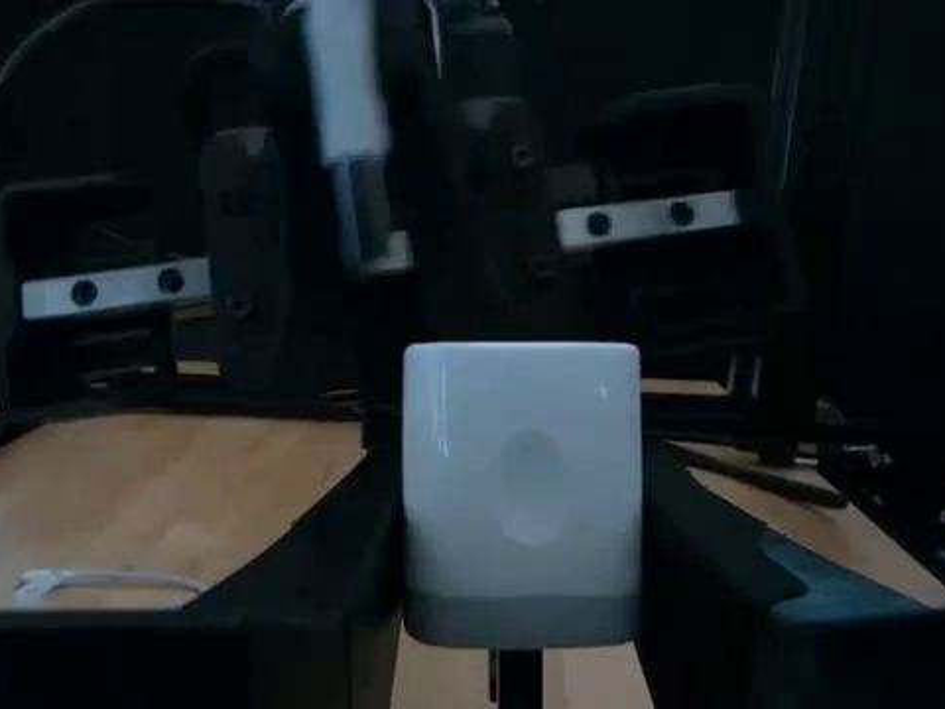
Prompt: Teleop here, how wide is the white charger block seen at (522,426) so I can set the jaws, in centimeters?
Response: About 3.1 cm.

